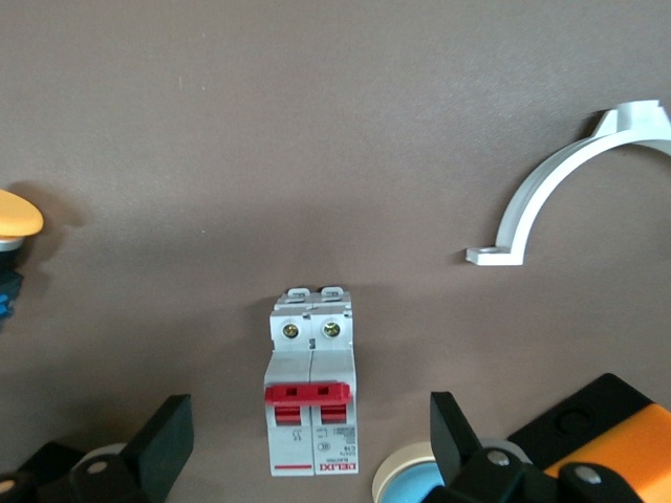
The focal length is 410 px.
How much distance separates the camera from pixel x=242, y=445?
232 millimeters.
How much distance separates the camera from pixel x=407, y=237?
208 millimeters.
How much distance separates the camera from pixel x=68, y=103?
195 millimeters.
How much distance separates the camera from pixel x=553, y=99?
194 millimeters.
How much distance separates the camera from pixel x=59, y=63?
191 millimeters.
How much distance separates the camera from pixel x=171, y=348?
220 millimeters.
